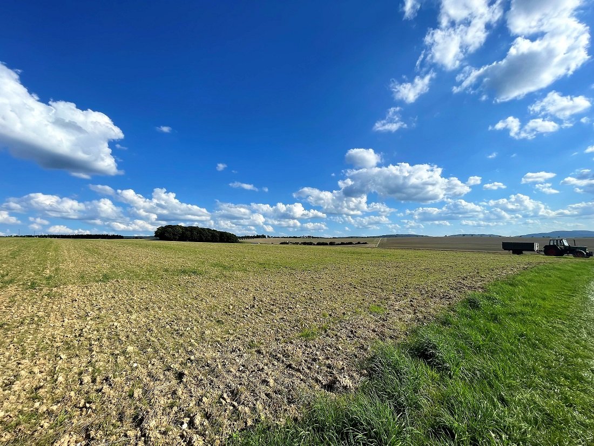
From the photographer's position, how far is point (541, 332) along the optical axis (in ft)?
25.2

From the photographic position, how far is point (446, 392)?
4.69 metres

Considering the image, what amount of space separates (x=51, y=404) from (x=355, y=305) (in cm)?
1063

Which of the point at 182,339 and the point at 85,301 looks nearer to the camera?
the point at 182,339

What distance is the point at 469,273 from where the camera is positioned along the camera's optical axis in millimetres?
21578

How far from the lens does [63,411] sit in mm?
4672

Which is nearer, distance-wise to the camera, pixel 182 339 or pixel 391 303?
pixel 182 339

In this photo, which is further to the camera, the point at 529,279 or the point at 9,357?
the point at 529,279

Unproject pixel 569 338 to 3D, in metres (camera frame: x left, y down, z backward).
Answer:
(-8.21, 3.47, -7.26)

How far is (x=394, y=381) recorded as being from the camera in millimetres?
5176

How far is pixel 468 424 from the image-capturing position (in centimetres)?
395

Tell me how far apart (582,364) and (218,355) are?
9.14m

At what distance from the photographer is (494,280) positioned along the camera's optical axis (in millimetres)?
17094

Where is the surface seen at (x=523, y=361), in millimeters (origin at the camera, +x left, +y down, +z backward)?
(-5533, 3377, -5883)

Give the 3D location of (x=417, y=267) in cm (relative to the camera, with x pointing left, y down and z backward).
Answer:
(-1354, 497, -2702)

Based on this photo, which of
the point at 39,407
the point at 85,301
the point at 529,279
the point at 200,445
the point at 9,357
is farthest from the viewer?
the point at 529,279

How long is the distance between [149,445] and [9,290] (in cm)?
1579

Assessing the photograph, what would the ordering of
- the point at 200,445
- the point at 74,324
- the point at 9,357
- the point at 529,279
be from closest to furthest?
the point at 200,445
the point at 9,357
the point at 74,324
the point at 529,279

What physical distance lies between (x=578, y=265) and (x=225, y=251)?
4976 centimetres

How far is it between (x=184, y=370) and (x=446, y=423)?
5.73 meters

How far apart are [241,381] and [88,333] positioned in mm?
6391

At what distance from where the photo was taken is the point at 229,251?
4741 cm

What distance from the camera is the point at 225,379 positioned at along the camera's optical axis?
569cm
